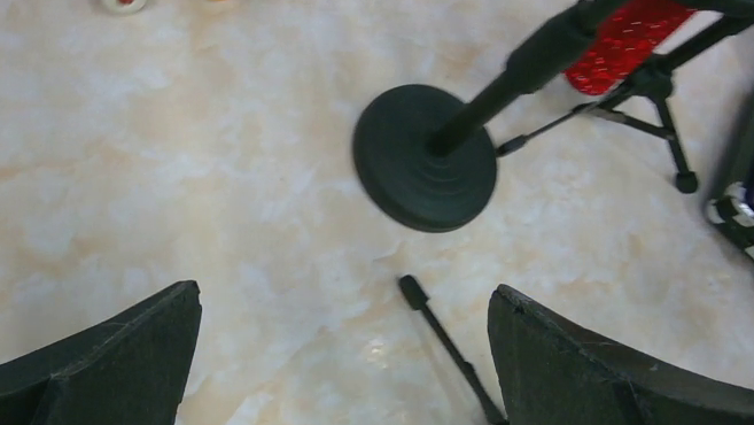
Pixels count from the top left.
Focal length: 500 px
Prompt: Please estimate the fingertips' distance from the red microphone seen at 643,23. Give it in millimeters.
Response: 267

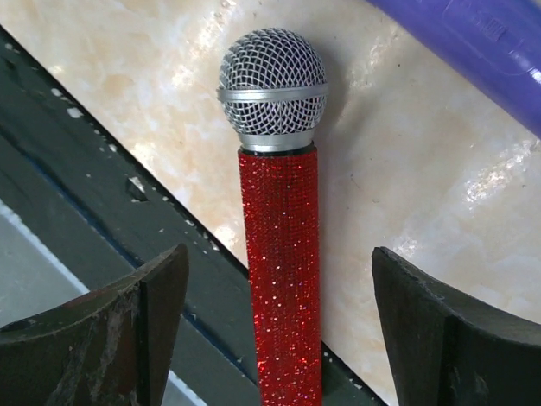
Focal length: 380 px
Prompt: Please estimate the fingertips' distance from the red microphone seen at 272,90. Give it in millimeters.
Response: 66

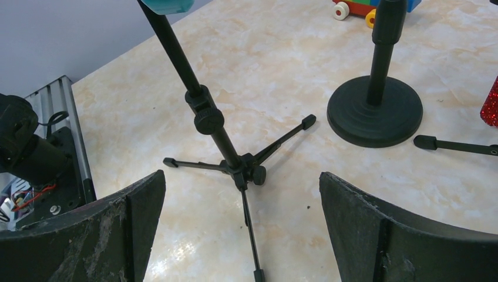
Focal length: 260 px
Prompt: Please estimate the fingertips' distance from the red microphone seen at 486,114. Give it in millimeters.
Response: 226

